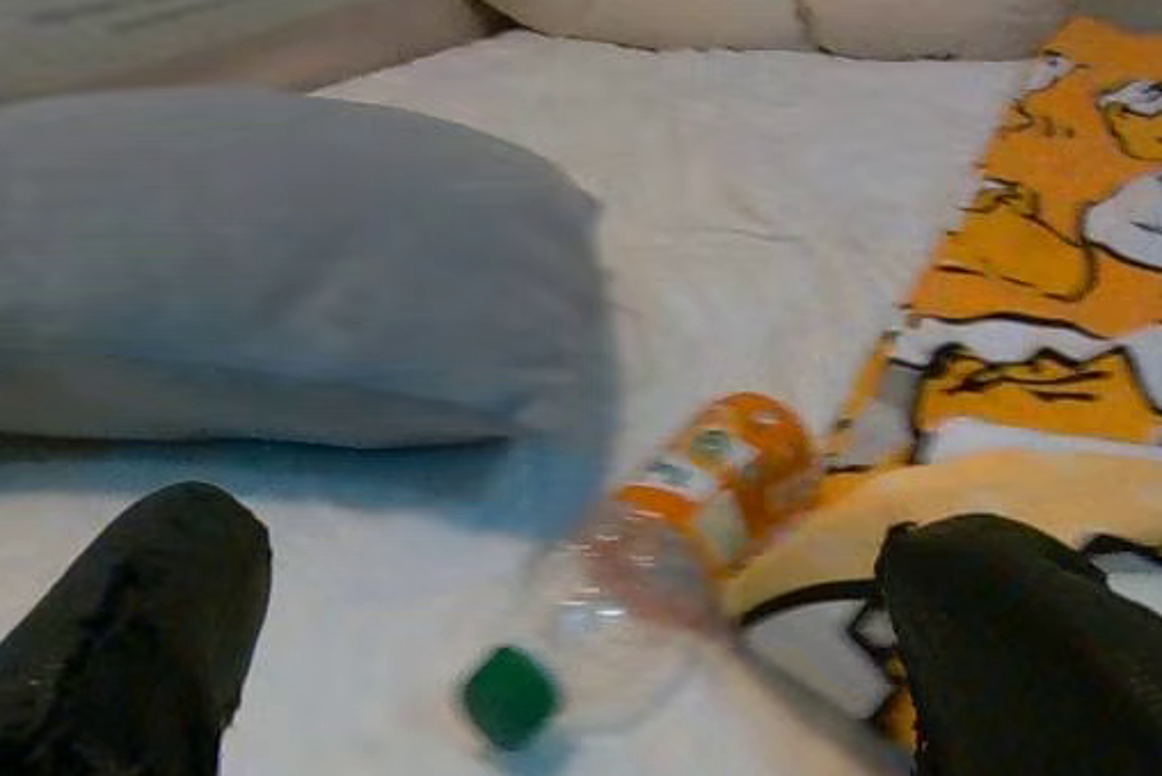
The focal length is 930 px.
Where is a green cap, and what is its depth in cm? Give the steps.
Pixel: (511, 694)
Opposite edges: (480, 729), (541, 667)
Span in pixels = √((541 − 480)² + (729 − 667)²) = 87 px
Physical span ≈ 2.6 cm
Depth = focal length × physical span / span in pixels = 930 × 2.6 / 87 = 27.8 cm
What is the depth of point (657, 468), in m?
0.340
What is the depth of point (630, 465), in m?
0.416
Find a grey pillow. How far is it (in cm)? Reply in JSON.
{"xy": [200, 259], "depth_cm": 35.6}
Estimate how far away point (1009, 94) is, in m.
0.825
